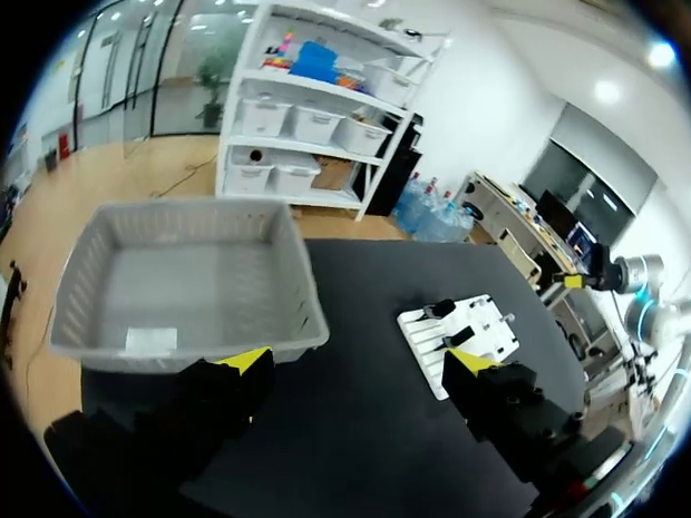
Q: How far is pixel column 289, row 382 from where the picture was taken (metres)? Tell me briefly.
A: I'd estimate 0.24 m.
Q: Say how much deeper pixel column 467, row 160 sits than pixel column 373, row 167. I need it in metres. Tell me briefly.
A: 0.49 m, approximately.
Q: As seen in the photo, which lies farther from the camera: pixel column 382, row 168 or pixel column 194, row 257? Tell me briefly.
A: That would be pixel column 382, row 168.
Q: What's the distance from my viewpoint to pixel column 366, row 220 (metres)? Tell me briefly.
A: Its depth is about 2.05 m.
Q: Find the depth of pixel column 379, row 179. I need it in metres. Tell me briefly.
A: About 1.74 m.
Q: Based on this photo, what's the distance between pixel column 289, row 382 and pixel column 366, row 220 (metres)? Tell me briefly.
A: I get 1.88 m.
